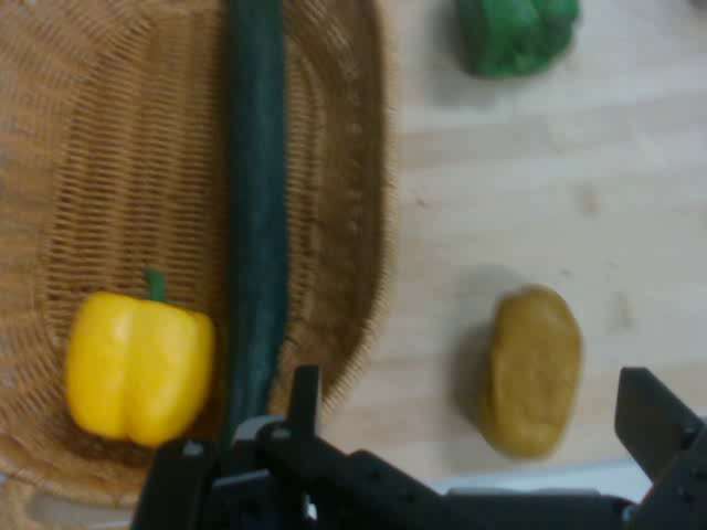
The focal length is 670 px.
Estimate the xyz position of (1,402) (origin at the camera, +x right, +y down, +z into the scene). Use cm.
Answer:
(-19.1, 7.5, 36.6)

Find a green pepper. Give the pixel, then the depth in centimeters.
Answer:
[517, 33], 39.8 centimeters

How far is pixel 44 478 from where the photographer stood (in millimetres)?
329

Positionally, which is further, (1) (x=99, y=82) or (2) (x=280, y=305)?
(1) (x=99, y=82)

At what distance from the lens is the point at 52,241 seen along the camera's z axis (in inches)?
16.23

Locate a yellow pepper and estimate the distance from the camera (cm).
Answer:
[138,367], 34.2 cm

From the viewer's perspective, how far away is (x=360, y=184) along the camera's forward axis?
0.392 metres

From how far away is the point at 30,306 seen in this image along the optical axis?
401 millimetres

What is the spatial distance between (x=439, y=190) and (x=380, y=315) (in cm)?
12.2

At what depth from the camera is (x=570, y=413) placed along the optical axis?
1.147 feet

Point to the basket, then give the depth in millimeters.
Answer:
[366,166], 386 millimeters

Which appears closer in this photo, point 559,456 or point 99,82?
point 559,456

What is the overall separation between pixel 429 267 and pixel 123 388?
0.189 m

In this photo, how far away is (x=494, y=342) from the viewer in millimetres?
360

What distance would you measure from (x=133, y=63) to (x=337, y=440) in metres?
0.276

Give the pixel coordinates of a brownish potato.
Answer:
(531, 370)

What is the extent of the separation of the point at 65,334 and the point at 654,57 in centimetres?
41.1

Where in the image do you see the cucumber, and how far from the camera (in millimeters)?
(256, 199), 378 millimeters

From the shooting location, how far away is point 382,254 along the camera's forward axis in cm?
34.7

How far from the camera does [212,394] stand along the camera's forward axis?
37.1 centimetres

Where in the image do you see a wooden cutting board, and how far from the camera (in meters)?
(530, 199), 0.422 meters

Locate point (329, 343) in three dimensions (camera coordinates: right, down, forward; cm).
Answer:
(-1.4, 4.5, 37.3)

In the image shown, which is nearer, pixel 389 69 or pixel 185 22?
pixel 389 69
